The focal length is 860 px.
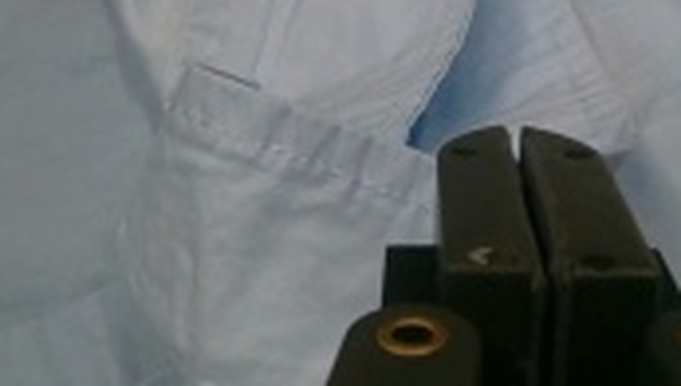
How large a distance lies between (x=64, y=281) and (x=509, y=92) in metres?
0.102

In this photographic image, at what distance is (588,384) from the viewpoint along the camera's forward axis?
0.253ft

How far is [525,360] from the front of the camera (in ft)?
0.257

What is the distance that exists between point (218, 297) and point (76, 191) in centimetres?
6.1

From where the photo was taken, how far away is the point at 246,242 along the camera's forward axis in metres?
0.156

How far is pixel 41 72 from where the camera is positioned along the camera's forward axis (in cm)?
22.3

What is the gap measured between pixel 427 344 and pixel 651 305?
0.068 feet

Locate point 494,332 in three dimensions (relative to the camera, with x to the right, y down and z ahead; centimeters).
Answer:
(1.4, 1.3, 7.8)

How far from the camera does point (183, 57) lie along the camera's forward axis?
0.682 ft

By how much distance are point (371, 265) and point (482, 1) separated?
3.04 inches

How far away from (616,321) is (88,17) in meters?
0.188

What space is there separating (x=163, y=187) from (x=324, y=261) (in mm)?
36

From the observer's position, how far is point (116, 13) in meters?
0.224

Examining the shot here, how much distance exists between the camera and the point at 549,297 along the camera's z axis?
79 mm

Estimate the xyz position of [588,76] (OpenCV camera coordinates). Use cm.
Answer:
(5.4, -2.5, 18.1)

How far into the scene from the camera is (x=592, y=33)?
0.188 m

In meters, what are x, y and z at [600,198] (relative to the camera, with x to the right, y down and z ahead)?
(0.027, 0.001, 0.088)

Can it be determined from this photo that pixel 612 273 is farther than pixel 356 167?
No

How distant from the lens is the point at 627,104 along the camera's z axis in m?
0.175
